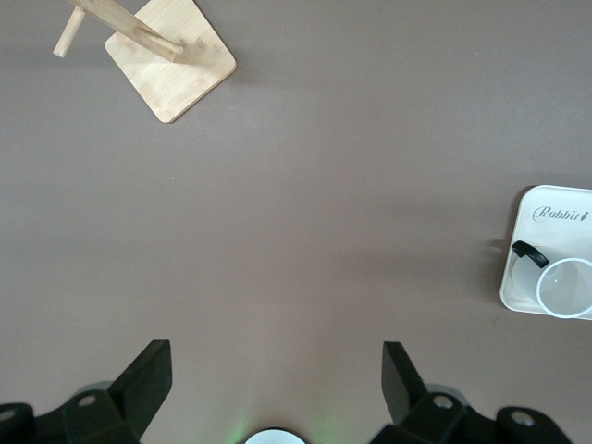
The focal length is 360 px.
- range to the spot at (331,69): 57.3 centimetres
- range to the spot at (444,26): 55.0 centimetres
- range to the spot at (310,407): 69.2 centimetres
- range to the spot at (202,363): 68.9 centimetres
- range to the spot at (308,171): 60.7 centimetres
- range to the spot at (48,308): 68.8 centimetres
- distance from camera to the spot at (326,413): 69.2 centimetres
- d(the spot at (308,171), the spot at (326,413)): 46.6 centimetres
